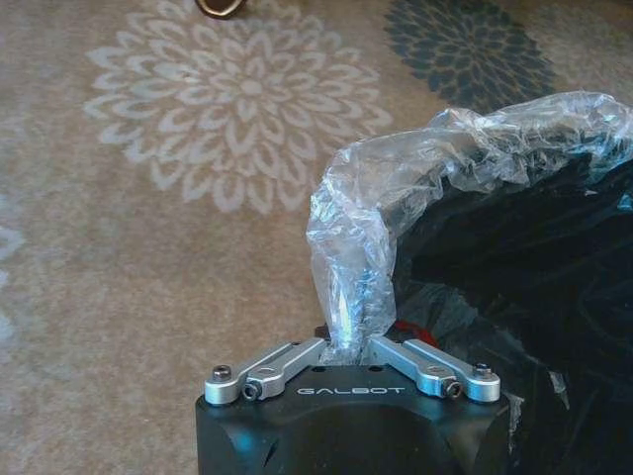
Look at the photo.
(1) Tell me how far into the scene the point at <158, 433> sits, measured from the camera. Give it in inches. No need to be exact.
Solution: Estimated at 15 in.
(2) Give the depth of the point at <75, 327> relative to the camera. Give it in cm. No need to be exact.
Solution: 41 cm from the camera.
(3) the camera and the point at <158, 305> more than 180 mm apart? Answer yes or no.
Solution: yes
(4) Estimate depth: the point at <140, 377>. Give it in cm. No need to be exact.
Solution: It's about 40 cm away.
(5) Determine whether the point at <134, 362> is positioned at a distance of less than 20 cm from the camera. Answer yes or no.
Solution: no
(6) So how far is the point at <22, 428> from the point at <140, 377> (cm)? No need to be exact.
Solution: They're about 11 cm apart.
